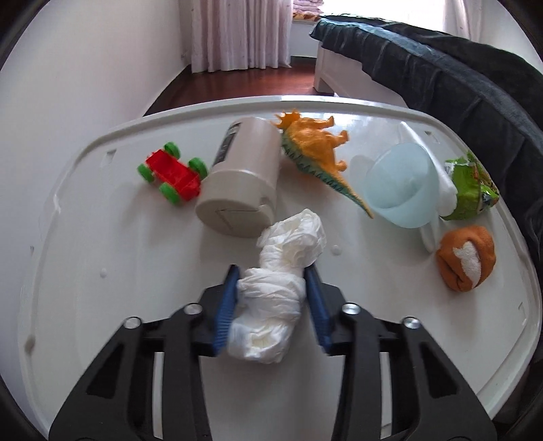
Prompt: Jaw opening for the white tissue located at x=272, y=290?
Response: Roughly 3.2 cm.

Prompt: Out of the white tissue located at x=272, y=290 and the pale blue cup, which one is the farther away?
Response: The pale blue cup.

